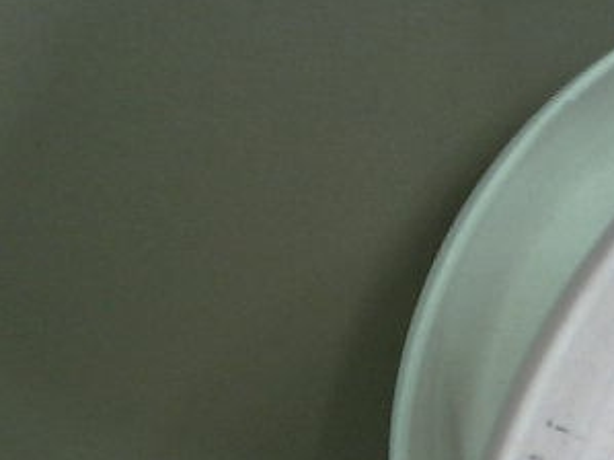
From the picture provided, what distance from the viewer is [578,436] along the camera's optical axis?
0.536 feet

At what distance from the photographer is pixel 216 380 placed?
23.8cm

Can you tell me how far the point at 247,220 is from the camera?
0.762 ft

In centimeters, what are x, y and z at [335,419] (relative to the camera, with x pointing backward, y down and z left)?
(-25.1, 4.9, -0.8)

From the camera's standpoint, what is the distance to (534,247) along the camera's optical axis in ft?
0.77

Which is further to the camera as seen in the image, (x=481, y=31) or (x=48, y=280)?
(x=481, y=31)

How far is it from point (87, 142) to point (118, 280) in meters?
0.03

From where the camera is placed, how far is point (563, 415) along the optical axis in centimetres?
16.1

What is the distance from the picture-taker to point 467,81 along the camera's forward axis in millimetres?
243

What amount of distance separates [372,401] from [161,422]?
0.181 ft

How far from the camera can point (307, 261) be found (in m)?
0.24

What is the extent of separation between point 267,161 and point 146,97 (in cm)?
3.2

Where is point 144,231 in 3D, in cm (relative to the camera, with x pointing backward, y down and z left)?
(-22.5, 0.0, 3.7)

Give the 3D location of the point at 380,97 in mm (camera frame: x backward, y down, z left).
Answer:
(-236, -33, -18)

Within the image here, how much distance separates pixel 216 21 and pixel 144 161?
3.6cm

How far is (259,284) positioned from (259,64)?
5.4 cm

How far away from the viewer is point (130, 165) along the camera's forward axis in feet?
0.72

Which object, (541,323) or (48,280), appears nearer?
(48,280)

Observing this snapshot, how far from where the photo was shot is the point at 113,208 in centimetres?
22.2

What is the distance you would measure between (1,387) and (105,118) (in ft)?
0.21
